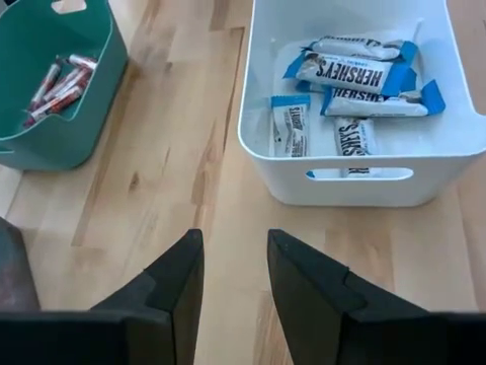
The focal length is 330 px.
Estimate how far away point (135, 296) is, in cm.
6.2
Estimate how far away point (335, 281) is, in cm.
6.9
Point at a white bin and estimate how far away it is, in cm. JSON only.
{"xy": [366, 188], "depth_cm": 20.6}
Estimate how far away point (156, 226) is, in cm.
28.2
